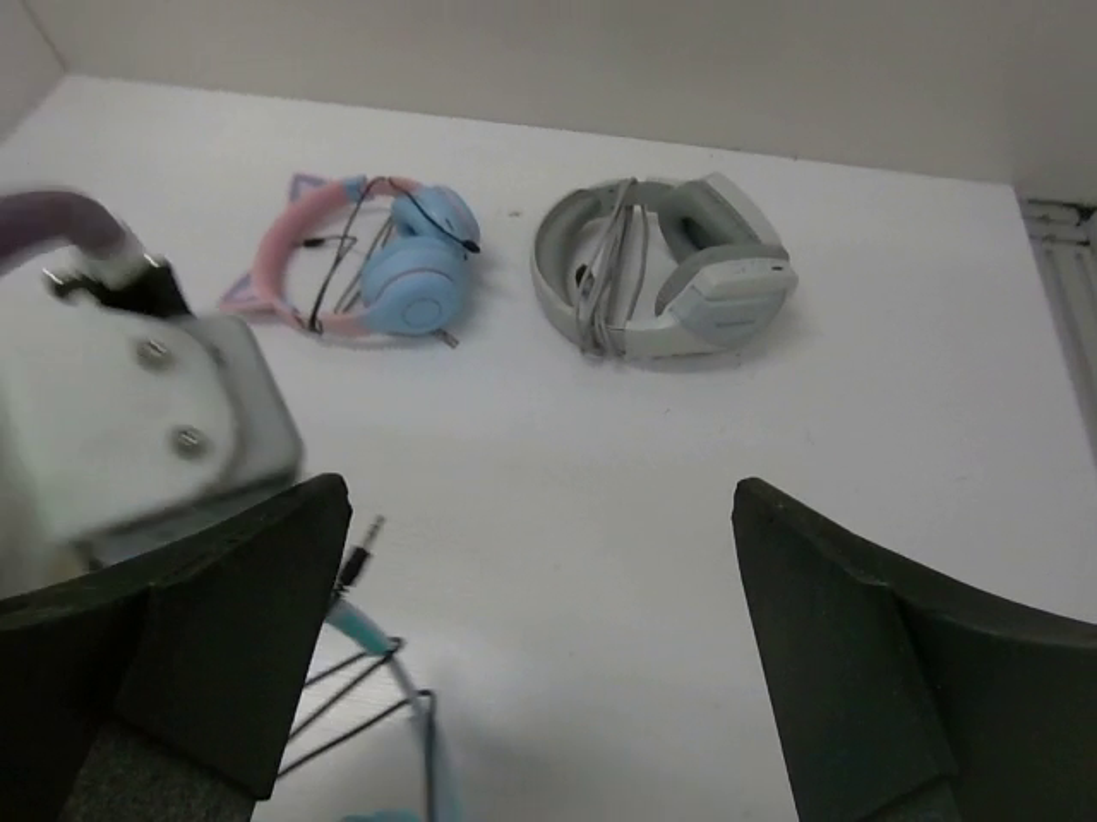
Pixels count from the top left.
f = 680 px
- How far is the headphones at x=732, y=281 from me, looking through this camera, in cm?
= 51.7
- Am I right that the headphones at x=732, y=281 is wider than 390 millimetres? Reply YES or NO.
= NO
